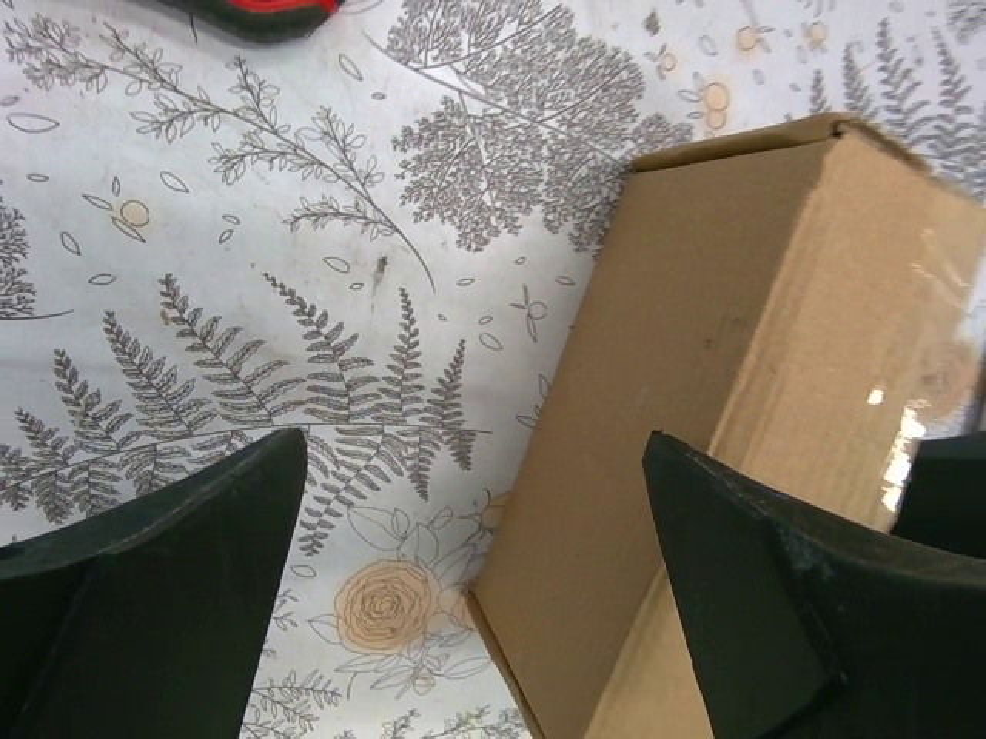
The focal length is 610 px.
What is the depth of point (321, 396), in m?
0.202
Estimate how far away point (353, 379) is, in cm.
20.5
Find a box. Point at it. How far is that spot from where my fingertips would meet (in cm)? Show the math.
Where the fingertips would meet: pixel (475, 448), depth ≈ 14.9 cm
Box: pixel (775, 304), depth ≈ 13.9 cm
Ahead = object depth − fingertip depth = 13.9 − 14.9 = -1.0 cm
Right of the fingertips ≈ 6.9 cm
Down from the fingertips ≈ -3.4 cm
Distance = √(ahead² + right² + down²) = √((-1.0)² + 6.9² + (-3.4)²) = 7.8 cm
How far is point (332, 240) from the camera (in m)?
0.192
